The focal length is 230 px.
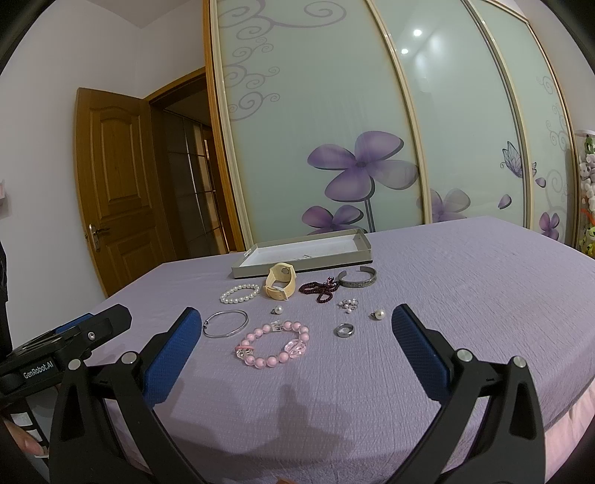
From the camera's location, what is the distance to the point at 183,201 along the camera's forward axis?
220.6cm

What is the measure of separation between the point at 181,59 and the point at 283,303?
2.246 metres

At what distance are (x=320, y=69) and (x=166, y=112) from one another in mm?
1952

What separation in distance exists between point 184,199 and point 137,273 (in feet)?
3.642

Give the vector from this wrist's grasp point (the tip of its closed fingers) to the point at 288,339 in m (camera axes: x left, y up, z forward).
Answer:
(0.011, -0.081, 0.130)

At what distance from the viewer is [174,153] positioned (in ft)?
6.832

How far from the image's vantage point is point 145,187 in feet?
5.030

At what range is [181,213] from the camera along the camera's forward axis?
2128mm

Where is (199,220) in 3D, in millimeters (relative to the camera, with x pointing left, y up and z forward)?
(1135, 248, 2530)

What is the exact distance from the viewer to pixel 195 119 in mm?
2493

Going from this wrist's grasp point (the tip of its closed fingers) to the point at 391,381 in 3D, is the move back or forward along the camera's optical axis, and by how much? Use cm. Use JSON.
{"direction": "forward", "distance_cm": 3.8}

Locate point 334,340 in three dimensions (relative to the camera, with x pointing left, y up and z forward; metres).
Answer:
(-0.043, -0.114, 0.245)

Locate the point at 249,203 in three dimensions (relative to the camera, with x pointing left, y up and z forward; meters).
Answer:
(0.209, 0.174, 1.005)

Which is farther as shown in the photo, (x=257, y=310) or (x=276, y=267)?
(x=276, y=267)

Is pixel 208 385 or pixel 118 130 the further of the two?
pixel 118 130

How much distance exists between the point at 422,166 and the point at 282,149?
0.618m

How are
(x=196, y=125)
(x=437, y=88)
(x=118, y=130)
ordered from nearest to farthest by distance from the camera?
(x=437, y=88)
(x=118, y=130)
(x=196, y=125)

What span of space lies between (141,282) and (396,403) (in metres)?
0.700

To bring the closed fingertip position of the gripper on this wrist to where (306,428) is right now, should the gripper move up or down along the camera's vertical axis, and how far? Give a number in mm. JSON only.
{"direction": "down", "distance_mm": 113}

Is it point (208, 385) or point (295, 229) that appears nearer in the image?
point (208, 385)

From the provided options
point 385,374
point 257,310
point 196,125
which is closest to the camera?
point 385,374

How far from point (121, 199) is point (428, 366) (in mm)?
1800

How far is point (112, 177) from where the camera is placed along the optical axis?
3.860ft

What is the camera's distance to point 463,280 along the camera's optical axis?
0.947ft

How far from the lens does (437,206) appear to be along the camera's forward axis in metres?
0.928

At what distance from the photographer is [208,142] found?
9.817ft

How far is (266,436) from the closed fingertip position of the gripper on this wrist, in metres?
0.123
